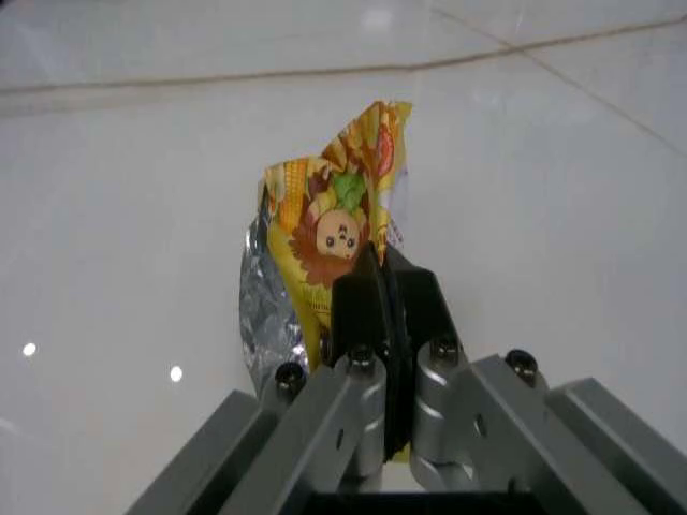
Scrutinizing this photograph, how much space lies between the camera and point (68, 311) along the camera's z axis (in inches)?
8.22

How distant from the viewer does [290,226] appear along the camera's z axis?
16.3 centimetres

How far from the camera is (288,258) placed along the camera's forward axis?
0.158 m

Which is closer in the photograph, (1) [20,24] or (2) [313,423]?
(2) [313,423]

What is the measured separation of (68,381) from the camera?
0.613ft

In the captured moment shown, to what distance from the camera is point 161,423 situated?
0.170 meters

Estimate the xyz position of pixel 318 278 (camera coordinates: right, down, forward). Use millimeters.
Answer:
(-10, 7, 155)

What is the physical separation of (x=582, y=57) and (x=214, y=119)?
289 millimetres

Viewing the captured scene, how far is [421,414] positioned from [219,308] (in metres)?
0.138

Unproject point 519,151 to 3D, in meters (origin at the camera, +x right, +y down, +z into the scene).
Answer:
(0.117, -0.051, 0.223)

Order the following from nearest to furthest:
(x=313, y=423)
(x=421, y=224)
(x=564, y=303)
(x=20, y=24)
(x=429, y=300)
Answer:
(x=313, y=423) → (x=429, y=300) → (x=564, y=303) → (x=421, y=224) → (x=20, y=24)

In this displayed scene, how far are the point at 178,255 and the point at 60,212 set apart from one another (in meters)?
0.111

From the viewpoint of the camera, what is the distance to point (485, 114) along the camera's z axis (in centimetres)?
24.3

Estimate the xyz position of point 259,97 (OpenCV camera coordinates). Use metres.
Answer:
(-0.067, -0.100, 0.287)

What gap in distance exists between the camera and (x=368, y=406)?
0.086 m

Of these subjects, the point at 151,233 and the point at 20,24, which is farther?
the point at 20,24

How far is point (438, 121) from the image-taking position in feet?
0.807

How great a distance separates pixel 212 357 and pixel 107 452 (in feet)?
0.189

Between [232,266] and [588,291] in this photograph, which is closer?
[588,291]

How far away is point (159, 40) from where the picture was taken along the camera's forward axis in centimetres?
35.8

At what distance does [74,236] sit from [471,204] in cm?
26.7

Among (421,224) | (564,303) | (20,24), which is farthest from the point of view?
(20,24)

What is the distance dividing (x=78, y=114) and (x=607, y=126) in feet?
1.389
